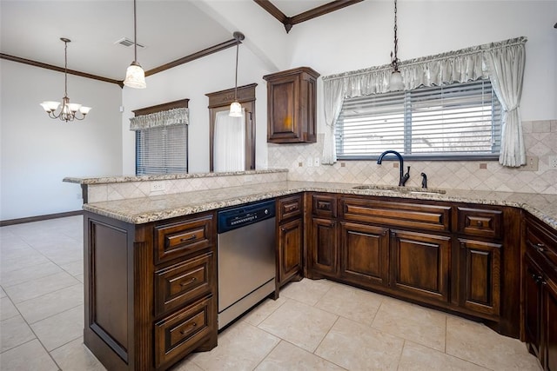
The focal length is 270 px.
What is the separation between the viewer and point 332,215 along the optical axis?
2514mm

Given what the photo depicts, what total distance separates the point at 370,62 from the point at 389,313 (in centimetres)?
245

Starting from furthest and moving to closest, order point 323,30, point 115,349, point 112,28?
point 112,28 > point 323,30 > point 115,349

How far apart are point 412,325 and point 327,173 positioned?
1740mm

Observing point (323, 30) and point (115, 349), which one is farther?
point (323, 30)

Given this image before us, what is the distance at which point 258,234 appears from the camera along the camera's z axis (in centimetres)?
208

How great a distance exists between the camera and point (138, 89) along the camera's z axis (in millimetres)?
5777

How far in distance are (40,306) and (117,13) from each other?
3391 millimetres

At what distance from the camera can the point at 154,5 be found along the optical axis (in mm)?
3182

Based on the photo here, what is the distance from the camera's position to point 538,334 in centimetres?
148

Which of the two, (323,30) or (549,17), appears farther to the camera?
(323,30)

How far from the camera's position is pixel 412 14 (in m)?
2.64

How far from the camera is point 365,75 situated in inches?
113

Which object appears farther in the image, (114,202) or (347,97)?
(347,97)

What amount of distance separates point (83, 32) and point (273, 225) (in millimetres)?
4102

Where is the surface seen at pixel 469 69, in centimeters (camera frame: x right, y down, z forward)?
(167, -101, 235)

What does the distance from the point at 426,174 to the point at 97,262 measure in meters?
2.74

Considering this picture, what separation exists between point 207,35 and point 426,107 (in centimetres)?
312

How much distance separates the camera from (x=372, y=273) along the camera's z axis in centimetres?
235

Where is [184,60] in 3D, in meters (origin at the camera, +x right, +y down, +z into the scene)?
(-1.65, -2.21, 4.74)

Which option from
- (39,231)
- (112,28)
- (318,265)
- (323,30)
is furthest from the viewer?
(39,231)

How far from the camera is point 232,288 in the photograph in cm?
187

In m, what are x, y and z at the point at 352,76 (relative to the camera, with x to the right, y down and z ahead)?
(0.82, -1.20, 2.95)
